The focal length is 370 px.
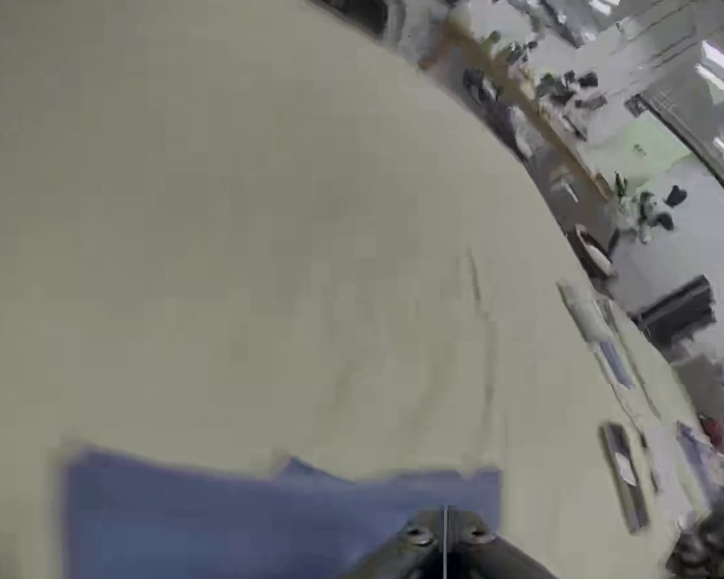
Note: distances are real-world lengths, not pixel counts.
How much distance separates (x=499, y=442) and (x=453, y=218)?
29.4 centimetres

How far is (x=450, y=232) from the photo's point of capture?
44.2 centimetres

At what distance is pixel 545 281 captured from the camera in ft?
1.949

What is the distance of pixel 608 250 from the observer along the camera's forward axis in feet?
11.838

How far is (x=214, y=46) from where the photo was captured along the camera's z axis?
0.345 metres

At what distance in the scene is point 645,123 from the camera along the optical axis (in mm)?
4045

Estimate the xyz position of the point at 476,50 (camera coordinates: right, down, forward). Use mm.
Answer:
(408, -995, 1302)

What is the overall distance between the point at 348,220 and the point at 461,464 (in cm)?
22.0

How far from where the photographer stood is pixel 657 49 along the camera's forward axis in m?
4.315

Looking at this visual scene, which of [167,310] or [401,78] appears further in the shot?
[401,78]

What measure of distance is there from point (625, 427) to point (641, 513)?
0.154 metres

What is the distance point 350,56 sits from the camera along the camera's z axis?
61.1 cm

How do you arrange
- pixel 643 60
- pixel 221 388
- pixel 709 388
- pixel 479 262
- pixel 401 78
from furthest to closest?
1. pixel 643 60
2. pixel 709 388
3. pixel 401 78
4. pixel 479 262
5. pixel 221 388

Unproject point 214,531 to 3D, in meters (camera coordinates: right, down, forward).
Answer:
(-0.069, 0.099, 0.133)

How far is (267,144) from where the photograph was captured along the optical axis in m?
0.312

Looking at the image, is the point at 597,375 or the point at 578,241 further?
the point at 578,241

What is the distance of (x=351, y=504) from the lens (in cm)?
17.9

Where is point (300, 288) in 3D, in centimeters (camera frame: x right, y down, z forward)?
(-4.1, -0.1, 25.1)

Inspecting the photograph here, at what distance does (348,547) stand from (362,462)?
0.052 m

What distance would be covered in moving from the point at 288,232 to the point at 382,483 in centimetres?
18.1

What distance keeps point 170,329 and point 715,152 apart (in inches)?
399.79

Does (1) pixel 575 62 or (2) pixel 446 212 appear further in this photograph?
(1) pixel 575 62

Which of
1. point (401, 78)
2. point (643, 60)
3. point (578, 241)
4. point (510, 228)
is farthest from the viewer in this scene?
point (643, 60)
